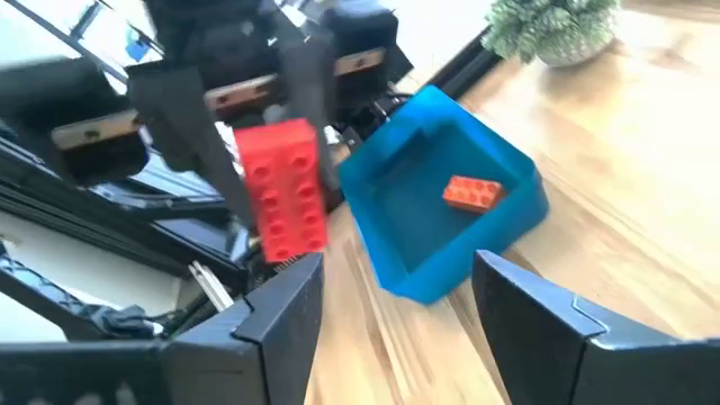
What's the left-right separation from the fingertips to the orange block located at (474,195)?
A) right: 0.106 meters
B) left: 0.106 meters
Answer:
A) right: 0.106 meters
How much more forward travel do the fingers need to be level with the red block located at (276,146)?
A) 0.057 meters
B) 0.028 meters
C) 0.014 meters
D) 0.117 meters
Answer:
A) 0.057 meters
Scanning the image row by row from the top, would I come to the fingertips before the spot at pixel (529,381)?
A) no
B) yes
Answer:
B) yes
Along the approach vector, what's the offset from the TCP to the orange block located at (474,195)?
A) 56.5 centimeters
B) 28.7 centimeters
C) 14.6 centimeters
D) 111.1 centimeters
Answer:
B) 28.7 centimeters
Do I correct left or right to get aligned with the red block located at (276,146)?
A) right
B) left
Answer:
B) left
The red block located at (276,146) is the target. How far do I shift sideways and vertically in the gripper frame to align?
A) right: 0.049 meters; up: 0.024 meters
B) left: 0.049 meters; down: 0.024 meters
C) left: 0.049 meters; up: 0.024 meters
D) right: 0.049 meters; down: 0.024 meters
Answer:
C) left: 0.049 meters; up: 0.024 meters
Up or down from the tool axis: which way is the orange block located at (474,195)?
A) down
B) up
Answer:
A) down
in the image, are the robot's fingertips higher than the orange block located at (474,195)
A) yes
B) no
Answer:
B) no
